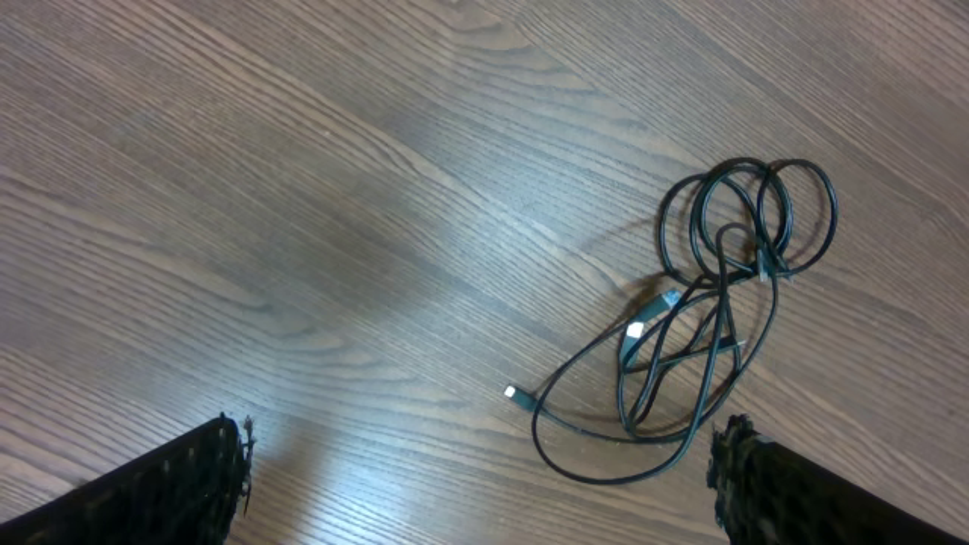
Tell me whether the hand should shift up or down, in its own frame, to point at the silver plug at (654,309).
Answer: Down.
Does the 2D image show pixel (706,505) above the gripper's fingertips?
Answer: No.
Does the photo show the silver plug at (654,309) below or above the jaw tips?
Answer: Above.
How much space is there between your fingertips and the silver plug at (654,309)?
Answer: Roughly 37.0 cm.
